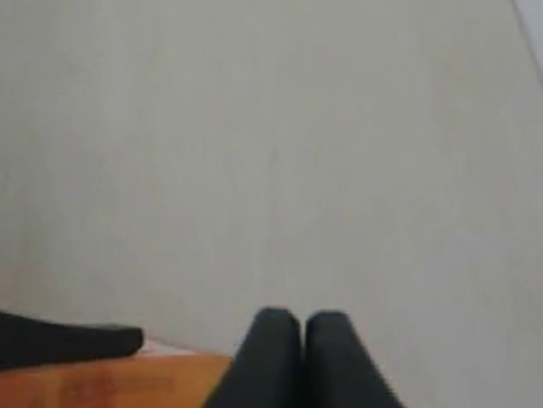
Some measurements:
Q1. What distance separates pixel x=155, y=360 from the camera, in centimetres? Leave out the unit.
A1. 19.0

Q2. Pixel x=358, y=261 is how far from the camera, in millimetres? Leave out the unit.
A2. 419

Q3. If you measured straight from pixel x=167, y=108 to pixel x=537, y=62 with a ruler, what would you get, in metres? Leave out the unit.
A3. 0.257

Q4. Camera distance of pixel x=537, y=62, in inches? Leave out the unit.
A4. 20.9

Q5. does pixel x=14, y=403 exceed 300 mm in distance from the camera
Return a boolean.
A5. false

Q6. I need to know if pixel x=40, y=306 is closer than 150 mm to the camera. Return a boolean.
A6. false

